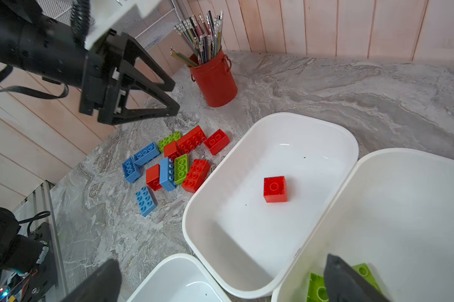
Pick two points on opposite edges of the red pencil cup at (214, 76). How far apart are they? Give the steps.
True size ≈ 11.0 cm
Endpoints: (206, 62), (229, 101)
Apparent size = √((229 − 206)² + (101 − 62)²) = 45 px
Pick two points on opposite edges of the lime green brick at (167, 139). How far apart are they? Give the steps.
True size ≈ 6.5 cm
Endpoints: (158, 147), (179, 132)
Apparent size = √((179 − 158)² + (147 − 132)²) = 26 px
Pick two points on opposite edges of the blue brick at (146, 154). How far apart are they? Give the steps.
True size ≈ 6.7 cm
Endpoints: (134, 162), (157, 147)
Apparent size = √((157 − 134)² + (162 − 147)²) = 27 px
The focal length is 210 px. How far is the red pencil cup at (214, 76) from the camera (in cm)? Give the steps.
Distance from the camera = focal length × true size ÷ apparent size = 210 × 11.0 ÷ 45 = 51.3 cm
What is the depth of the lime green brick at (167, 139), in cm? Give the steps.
Distance from the camera = focal length × true size ÷ apparent size = 210 × 6.5 ÷ 26 = 52.5 cm
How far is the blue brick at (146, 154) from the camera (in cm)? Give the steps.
Distance from the camera = focal length × true size ÷ apparent size = 210 × 6.7 ÷ 27 = 52.1 cm
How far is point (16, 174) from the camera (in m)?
0.65
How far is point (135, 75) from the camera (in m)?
0.21
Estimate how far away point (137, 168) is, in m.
0.51
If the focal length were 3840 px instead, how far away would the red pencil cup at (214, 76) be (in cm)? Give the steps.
Distance from the camera = focal length × true size ÷ apparent size = 3840 × 11.0 ÷ 45 = 938.7 cm
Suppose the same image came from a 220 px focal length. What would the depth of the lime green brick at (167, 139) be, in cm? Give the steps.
Distance from the camera = focal length × true size ÷ apparent size = 220 × 6.5 ÷ 26 = 55.0 cm
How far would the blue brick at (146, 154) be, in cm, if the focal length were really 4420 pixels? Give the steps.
Distance from the camera = focal length × true size ÷ apparent size = 4420 × 6.7 ÷ 27 = 1096.8 cm
